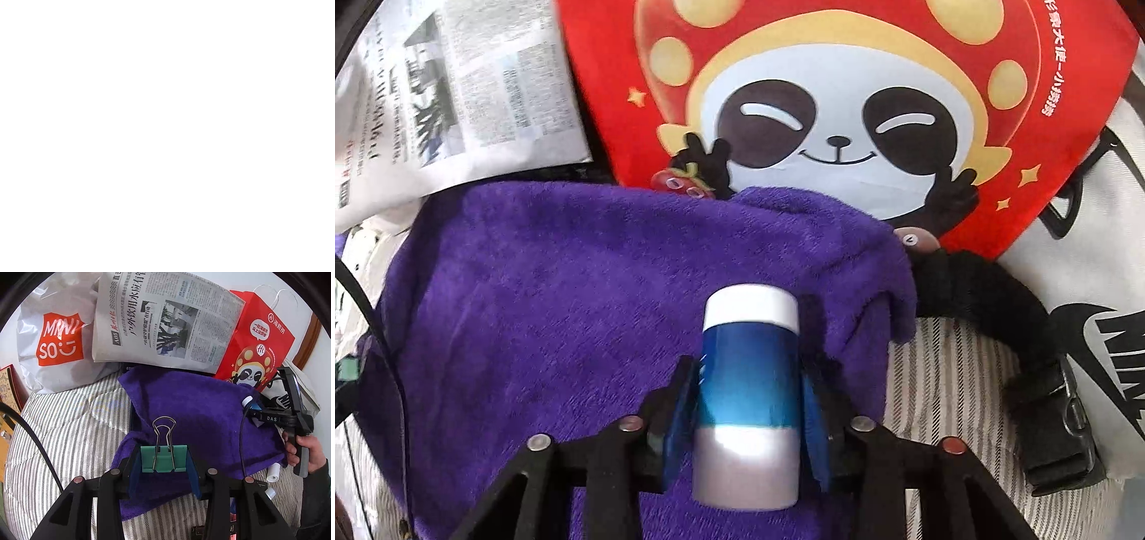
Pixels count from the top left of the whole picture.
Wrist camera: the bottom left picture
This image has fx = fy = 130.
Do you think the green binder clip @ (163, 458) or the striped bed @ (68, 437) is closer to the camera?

green binder clip

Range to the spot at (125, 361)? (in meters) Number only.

0.146

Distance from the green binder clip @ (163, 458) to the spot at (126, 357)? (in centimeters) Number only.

12.4

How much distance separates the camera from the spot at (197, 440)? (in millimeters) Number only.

191

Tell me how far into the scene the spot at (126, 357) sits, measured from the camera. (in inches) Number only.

5.5

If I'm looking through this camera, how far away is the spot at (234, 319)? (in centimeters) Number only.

17.1

